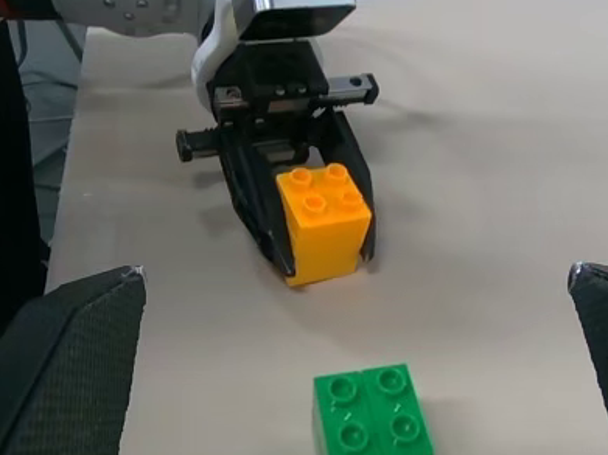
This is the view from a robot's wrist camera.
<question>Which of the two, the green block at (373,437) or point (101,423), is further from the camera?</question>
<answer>the green block at (373,437)</answer>
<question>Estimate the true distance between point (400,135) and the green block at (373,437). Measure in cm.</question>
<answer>Roughly 18.9cm in a straight line.</answer>
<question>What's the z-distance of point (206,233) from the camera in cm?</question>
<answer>28.3cm or so.</answer>
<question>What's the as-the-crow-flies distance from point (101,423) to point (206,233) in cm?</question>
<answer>20.5cm</answer>
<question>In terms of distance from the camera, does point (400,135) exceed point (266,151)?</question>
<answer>yes</answer>
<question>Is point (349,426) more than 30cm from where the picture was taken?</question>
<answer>no</answer>
